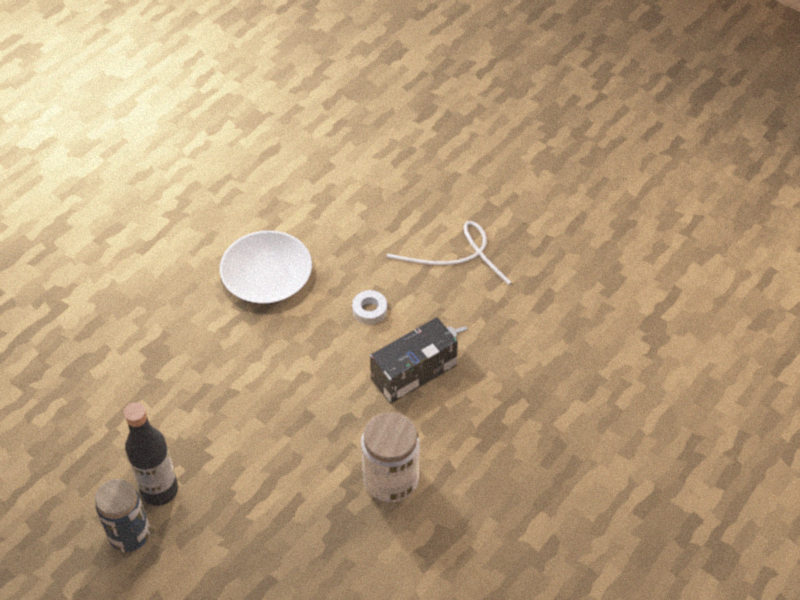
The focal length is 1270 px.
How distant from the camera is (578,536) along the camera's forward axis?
1946mm

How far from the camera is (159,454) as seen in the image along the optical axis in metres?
1.87

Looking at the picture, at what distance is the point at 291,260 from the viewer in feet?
7.41

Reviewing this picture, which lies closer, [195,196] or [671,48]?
[195,196]

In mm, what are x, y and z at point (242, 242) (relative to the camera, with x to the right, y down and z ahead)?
(-280, -102, 2258)

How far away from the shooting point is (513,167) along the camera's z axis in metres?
2.40

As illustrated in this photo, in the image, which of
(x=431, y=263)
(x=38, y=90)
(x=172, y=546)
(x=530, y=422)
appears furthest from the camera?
(x=38, y=90)

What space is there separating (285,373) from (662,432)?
0.63 metres

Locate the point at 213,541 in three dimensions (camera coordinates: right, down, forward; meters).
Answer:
(-0.285, 0.369, 1.941)

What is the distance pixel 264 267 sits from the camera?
225.3 cm

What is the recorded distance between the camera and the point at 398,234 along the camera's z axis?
7.558 feet

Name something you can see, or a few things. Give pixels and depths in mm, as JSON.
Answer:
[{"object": "box", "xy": [413, 360], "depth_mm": 2050}]

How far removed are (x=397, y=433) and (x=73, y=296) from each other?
684 mm

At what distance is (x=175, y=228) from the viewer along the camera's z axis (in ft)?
7.59

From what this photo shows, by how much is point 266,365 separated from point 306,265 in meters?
0.20

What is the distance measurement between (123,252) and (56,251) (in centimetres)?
12.0

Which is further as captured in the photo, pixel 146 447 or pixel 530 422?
pixel 530 422

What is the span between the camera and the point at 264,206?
2.34 metres
